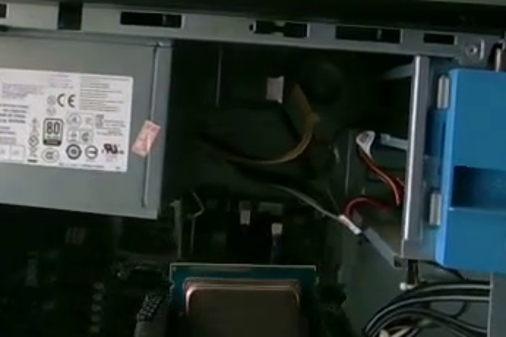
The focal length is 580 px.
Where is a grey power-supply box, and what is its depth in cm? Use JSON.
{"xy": [44, 120], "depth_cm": 26.3}
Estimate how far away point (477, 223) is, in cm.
23.3
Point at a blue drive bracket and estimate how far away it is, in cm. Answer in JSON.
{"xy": [490, 138], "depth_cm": 23.4}
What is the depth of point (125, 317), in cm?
39.8
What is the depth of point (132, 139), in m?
0.259
